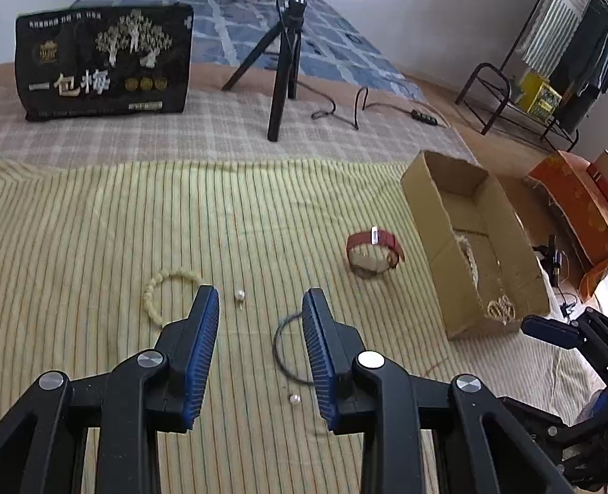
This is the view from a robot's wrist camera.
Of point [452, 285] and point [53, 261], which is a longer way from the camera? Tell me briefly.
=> Point [452, 285] is the more distant one.
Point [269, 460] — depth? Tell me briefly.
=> Somewhere near 221 mm.
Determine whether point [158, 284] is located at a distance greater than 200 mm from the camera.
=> yes
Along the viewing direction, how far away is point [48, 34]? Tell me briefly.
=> The camera is 242 mm from point [48, 34].
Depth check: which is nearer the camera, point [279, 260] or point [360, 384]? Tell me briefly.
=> Point [360, 384], I think.
